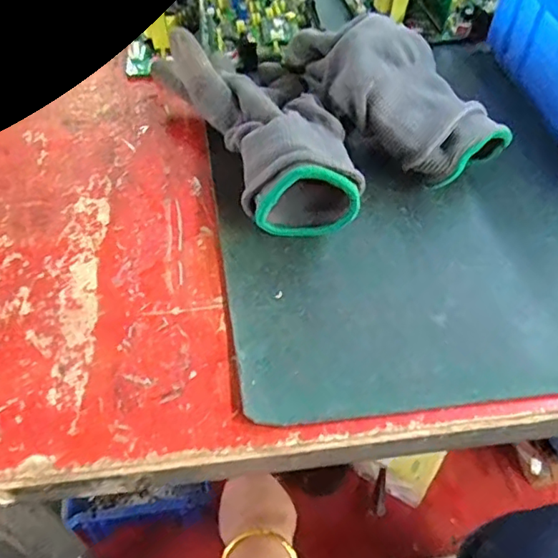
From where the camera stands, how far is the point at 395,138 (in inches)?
13.44

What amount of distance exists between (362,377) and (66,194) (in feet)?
0.715

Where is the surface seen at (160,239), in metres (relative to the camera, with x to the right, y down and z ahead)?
(-0.071, -0.024, 0.334)

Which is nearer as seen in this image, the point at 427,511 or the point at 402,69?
the point at 402,69

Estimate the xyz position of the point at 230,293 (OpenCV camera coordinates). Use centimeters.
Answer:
(-2.7, 0.8, 31.0)

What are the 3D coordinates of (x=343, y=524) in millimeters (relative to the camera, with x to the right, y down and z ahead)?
(72, 274, 623)

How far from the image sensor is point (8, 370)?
0.280 m

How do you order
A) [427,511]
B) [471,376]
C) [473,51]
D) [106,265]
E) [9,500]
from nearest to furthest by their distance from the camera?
[9,500], [471,376], [106,265], [473,51], [427,511]

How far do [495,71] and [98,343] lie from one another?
37.9cm

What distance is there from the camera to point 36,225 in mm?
338

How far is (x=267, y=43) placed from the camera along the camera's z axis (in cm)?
44.8

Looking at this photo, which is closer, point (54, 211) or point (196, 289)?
point (196, 289)

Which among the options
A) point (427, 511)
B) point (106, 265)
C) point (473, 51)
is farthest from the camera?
point (427, 511)

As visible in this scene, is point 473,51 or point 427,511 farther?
point 427,511

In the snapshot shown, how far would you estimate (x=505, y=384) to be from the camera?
287 mm

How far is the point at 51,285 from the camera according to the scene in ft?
1.024

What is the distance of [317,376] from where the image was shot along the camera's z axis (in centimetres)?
28.3

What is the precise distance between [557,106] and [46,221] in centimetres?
35.2

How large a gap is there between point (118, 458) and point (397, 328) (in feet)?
0.514

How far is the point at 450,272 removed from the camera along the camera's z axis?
0.328 metres

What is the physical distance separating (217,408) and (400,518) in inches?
17.73

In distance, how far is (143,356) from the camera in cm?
28.8

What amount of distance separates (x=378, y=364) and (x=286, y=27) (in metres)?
0.305
